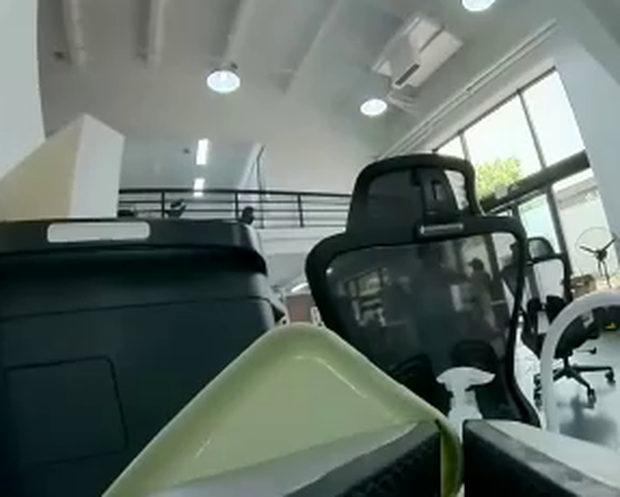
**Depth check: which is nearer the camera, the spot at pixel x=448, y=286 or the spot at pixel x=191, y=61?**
the spot at pixel x=448, y=286

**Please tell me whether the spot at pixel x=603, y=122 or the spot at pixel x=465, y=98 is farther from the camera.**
the spot at pixel x=465, y=98

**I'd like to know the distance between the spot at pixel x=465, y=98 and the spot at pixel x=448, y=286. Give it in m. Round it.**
6.3m

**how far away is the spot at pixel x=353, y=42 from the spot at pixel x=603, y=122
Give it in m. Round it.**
4.5m

